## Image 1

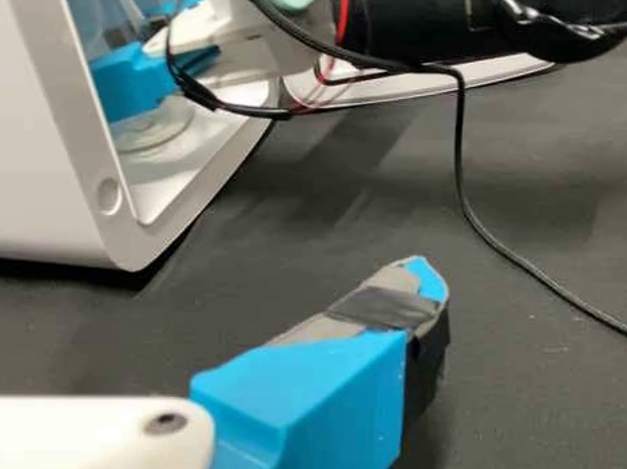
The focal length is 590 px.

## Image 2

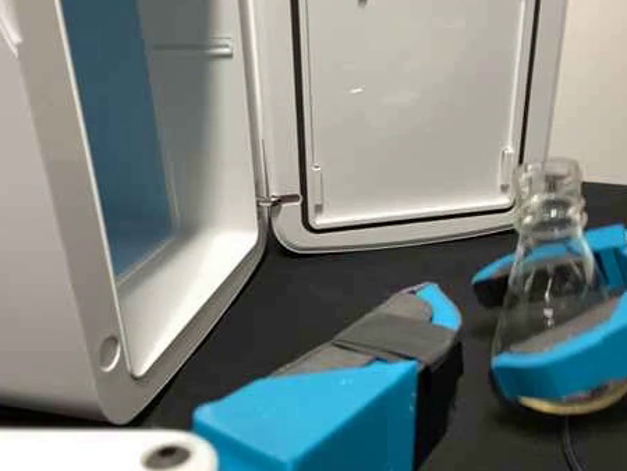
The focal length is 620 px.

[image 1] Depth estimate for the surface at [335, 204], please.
Roughly 38.1 cm.
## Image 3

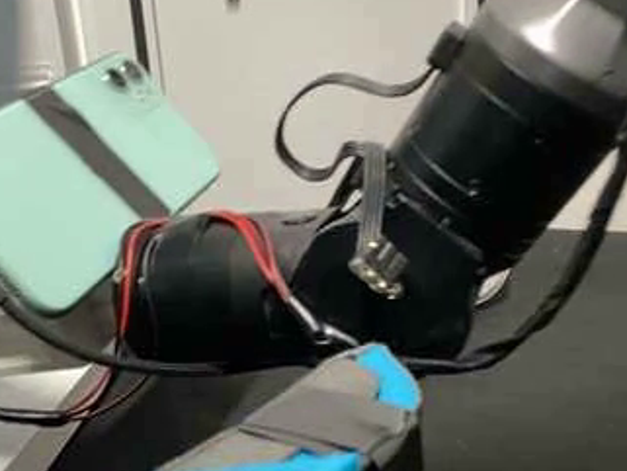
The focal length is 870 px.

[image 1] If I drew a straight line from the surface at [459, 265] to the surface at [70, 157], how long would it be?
Roughly 19.7 cm.
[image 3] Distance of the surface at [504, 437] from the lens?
Roughly 45.0 cm.
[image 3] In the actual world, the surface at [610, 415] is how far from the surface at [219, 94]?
Roughly 27.5 cm.
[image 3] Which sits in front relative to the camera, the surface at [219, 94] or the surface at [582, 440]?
The surface at [582, 440].
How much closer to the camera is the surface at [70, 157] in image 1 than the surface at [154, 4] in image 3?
21.1 cm.
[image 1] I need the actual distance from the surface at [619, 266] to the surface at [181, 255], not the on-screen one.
Roughly 23.8 cm.
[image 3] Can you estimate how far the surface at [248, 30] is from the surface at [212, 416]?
Roughly 22.1 cm.
